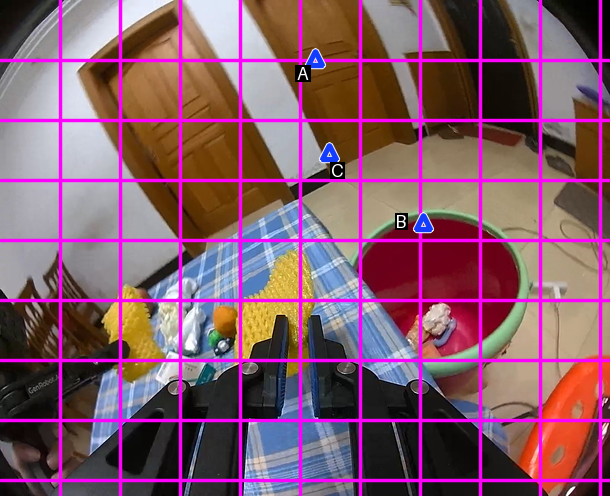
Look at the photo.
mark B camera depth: 32.5 centimetres.
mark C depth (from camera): 175.4 centimetres.
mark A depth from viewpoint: 143.9 centimetres.
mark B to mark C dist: 164.5 centimetres.
